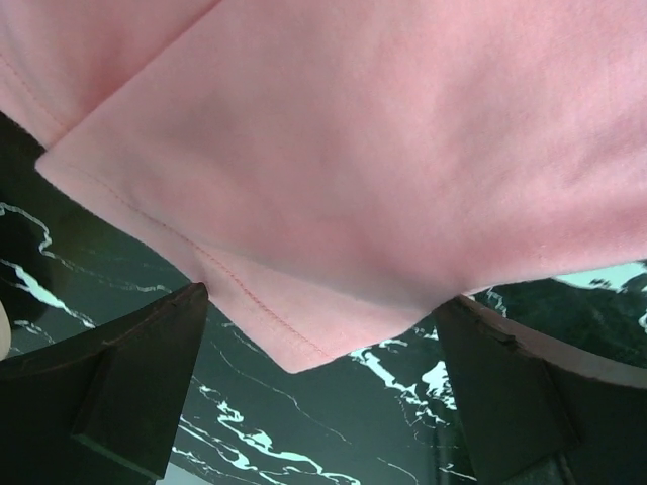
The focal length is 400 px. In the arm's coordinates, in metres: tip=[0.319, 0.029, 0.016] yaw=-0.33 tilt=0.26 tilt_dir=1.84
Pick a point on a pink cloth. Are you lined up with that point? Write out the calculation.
Pink cloth: at (347, 164)
Going straight down, the gripper lands at: (319, 297)
Gap right in the picture: about 0.008 m
Gap up in the picture: about 0.054 m
Picture right, in the arm's axes = (cos(yaw), sin(yaw)) = (cos(-0.33), sin(-0.33)) = (0.946, -0.324)
Picture up, in the arm's axes = (-sin(yaw), cos(yaw)) = (0.324, 0.946)
Move = gap right * picture right + gap up * picture up = 0.008 * (0.946, -0.324) + 0.054 * (0.324, 0.946) = (0.025, 0.048) m
Goal = tip + move = (0.319, 0.029) + (0.025, 0.048) = (0.344, 0.077) m
Distance to move = sqrt(0.025^2 + 0.048^2) = 0.054 m
Lined up (within 0.02 m)? 0.054 >= 0.02, so no
